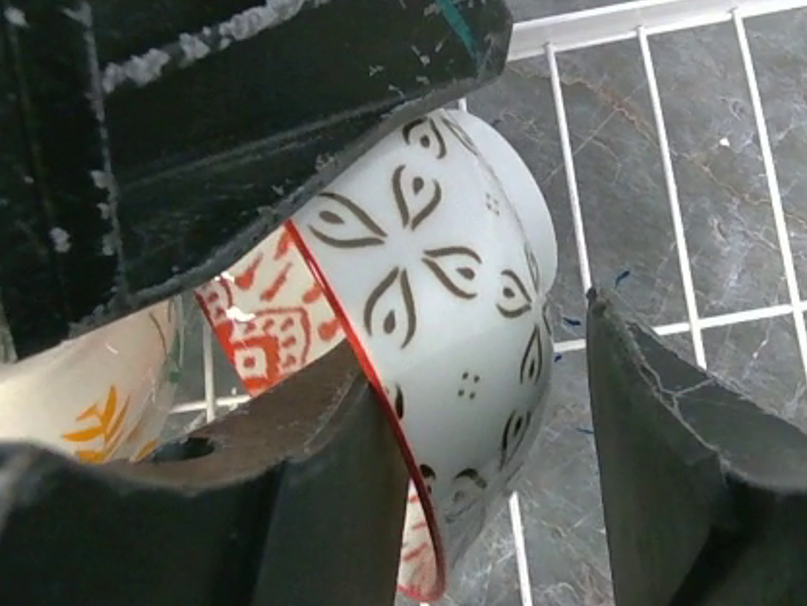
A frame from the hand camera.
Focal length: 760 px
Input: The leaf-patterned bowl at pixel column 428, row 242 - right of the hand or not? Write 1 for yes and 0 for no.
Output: 0
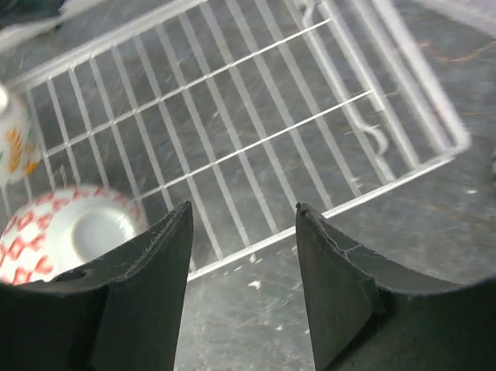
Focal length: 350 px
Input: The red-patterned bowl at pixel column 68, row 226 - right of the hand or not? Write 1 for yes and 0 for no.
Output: 0
